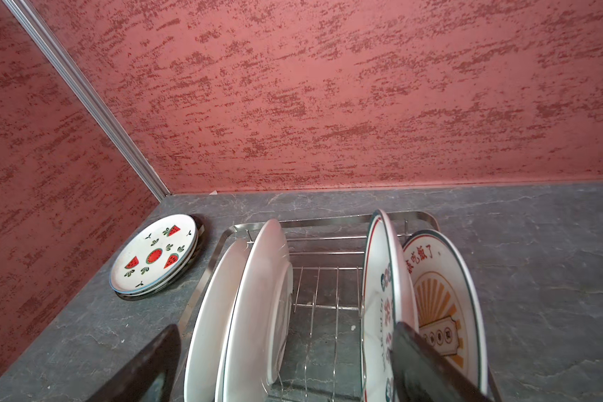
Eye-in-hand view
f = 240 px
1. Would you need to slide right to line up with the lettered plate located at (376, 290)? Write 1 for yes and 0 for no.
1
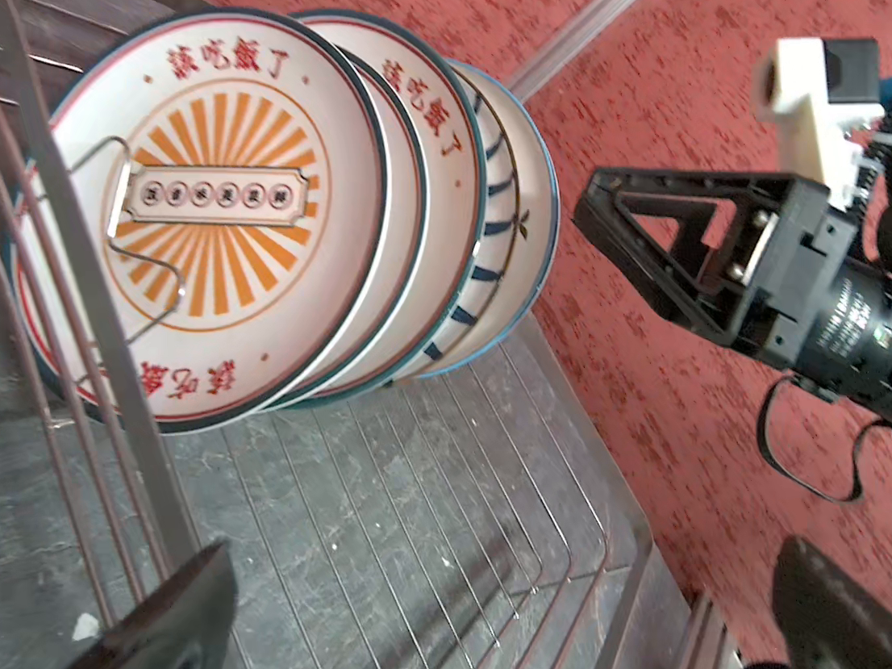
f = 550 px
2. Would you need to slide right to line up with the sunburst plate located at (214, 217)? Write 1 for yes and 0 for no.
0
